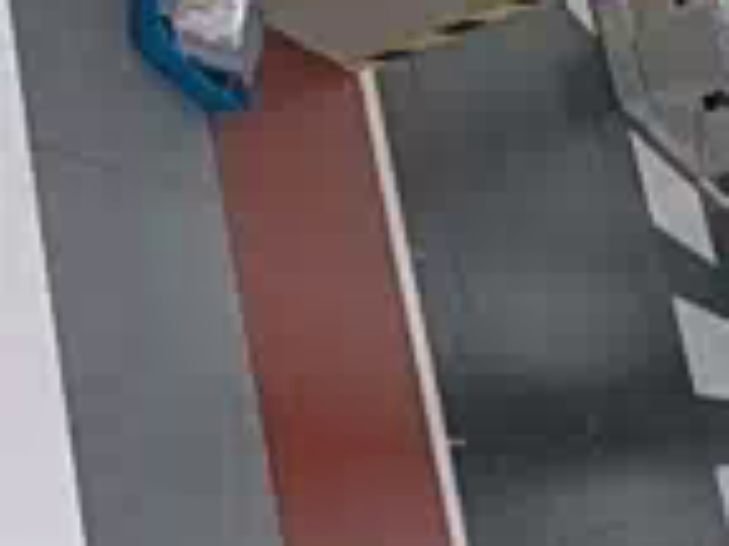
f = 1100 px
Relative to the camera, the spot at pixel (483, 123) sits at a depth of 13.3 ft.
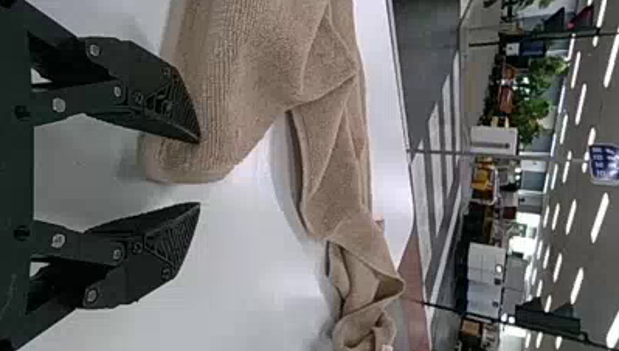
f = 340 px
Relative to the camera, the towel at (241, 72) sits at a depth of 0.7 ft.
